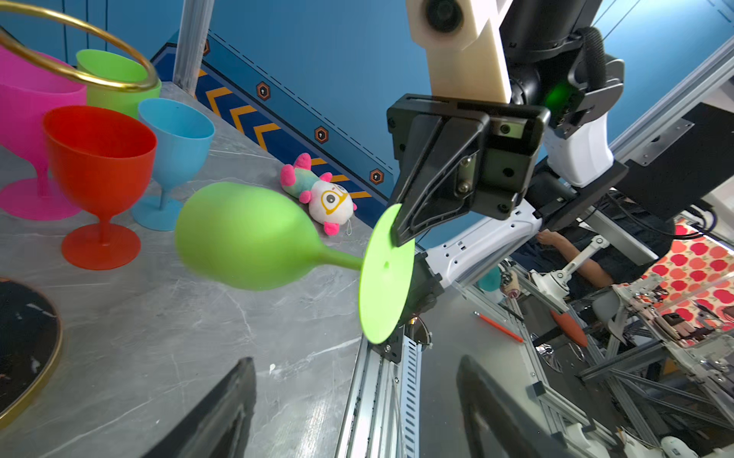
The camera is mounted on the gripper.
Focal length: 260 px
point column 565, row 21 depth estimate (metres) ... 0.17
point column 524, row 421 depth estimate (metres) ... 0.07
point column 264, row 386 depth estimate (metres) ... 0.34
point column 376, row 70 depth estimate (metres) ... 0.64
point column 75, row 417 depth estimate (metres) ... 0.24
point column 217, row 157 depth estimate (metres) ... 0.59
